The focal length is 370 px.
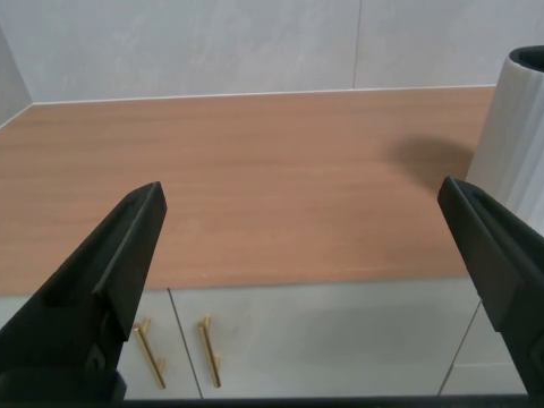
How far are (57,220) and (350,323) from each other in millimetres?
426

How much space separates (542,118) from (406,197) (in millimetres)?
195

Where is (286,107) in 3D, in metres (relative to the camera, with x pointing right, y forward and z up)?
(0.031, 0.830, 0.217)

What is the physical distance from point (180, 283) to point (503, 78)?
428 millimetres

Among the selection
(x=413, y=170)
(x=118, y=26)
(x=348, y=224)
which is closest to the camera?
(x=348, y=224)

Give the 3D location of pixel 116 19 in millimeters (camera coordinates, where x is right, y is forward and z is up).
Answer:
(-334, 793, 394)

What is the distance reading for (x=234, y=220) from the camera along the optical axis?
0.497 m

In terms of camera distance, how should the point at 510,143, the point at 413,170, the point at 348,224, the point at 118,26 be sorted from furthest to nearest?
the point at 118,26, the point at 413,170, the point at 348,224, the point at 510,143

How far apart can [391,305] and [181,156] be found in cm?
41.7

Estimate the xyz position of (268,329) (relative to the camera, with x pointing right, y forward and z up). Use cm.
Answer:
(-0.5, 49.2, -16.7)

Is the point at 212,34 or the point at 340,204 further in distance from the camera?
the point at 212,34

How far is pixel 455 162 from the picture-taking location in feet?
2.000

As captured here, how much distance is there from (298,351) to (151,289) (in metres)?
0.239

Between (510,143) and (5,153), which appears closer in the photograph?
(510,143)

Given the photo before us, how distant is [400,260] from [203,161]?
1.188ft

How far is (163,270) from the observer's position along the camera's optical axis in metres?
0.424

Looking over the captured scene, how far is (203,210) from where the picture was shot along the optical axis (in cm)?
51.8

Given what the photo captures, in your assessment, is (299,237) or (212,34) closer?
(299,237)

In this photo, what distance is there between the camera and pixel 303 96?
88.2 cm

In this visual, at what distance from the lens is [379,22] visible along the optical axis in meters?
0.824

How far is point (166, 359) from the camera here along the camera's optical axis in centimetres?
53.0

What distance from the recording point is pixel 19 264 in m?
0.442

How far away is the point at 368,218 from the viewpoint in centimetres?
49.3
